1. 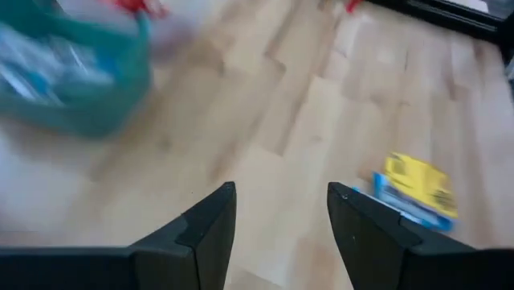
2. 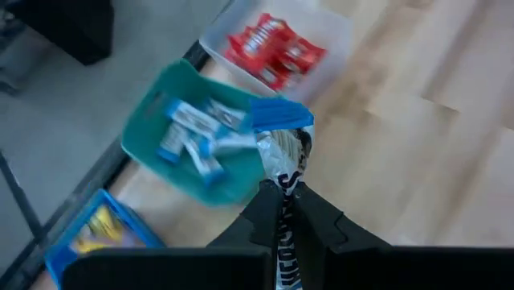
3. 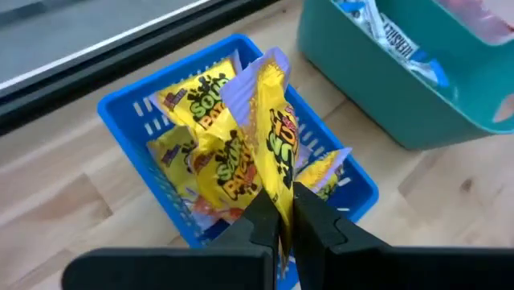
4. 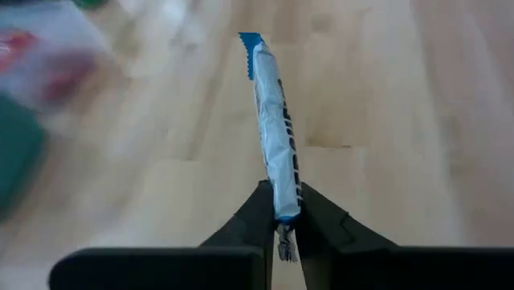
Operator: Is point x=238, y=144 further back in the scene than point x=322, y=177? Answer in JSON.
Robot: {"estimate": true}
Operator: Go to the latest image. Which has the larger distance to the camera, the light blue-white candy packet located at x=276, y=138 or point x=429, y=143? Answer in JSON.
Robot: {"estimate": "point x=429, y=143"}
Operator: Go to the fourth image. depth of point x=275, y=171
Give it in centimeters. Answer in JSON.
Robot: {"estimate_cm": 9.0}
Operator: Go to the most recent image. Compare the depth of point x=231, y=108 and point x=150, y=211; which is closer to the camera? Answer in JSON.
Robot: {"estimate": "point x=150, y=211"}
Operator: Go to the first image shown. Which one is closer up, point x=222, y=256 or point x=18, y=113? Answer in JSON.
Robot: {"estimate": "point x=222, y=256"}
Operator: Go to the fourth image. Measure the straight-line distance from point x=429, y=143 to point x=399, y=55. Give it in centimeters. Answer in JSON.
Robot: {"estimate_cm": 8.2}
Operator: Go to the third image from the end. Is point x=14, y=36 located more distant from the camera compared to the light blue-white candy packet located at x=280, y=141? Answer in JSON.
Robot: {"estimate": true}
